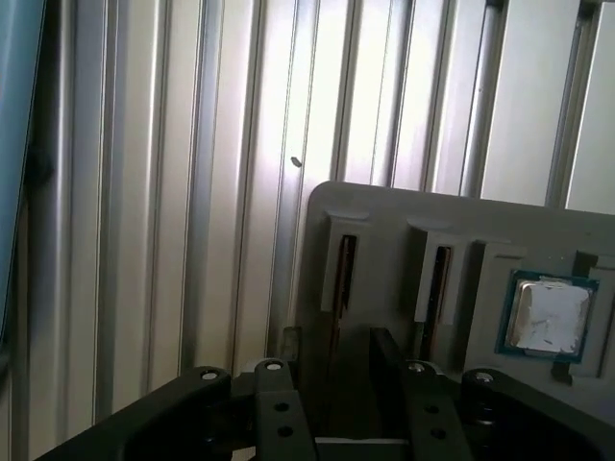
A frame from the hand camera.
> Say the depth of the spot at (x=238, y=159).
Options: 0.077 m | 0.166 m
0.166 m
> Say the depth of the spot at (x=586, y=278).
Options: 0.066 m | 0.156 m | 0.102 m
0.156 m
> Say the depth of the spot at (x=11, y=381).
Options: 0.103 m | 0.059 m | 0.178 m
0.178 m
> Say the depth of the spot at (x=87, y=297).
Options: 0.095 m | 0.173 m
0.173 m
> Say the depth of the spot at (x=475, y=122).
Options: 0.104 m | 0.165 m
0.165 m
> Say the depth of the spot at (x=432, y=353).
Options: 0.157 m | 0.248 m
0.157 m
